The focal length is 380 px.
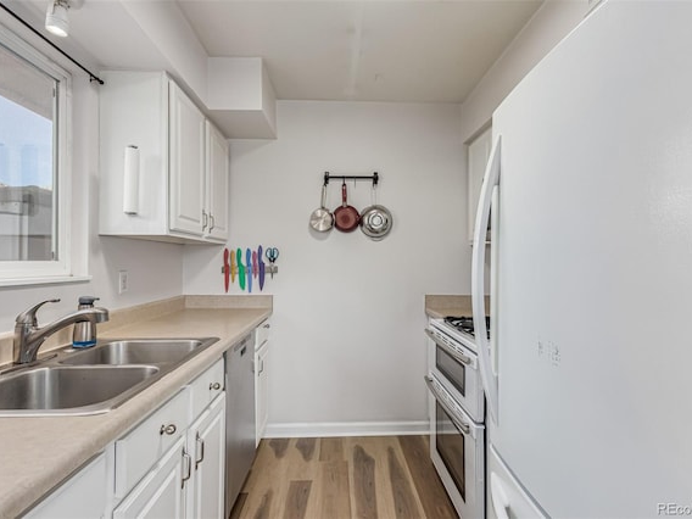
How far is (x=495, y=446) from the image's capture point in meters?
1.04

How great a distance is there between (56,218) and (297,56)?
60.2 inches

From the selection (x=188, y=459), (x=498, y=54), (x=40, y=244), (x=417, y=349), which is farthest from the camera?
(x=417, y=349)

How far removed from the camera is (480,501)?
150 centimetres

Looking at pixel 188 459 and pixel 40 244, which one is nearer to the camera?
pixel 188 459

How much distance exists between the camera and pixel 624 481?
55cm

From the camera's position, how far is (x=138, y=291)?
213 centimetres

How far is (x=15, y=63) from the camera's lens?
142cm

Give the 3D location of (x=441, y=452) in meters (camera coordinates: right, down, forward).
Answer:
(0.53, 1.06, 2.08)

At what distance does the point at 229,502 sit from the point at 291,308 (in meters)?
1.32

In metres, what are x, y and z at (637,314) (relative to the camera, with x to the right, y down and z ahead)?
(0.41, 0.08, 0.53)

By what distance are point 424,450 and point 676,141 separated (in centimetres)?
252

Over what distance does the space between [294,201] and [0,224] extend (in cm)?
172

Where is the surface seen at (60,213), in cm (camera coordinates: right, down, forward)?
(-123, -20, 162)

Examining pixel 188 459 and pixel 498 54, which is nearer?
pixel 188 459

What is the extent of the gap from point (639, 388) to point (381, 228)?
2.30m

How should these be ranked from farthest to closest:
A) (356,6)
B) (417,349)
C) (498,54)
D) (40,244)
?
(417,349) > (498,54) > (356,6) > (40,244)

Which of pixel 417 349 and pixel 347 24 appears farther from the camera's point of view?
pixel 417 349

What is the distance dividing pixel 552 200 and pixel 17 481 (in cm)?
104

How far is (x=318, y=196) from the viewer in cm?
281

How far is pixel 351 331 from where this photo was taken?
9.23 ft

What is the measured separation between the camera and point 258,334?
238cm

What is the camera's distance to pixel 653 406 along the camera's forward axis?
0.50 m
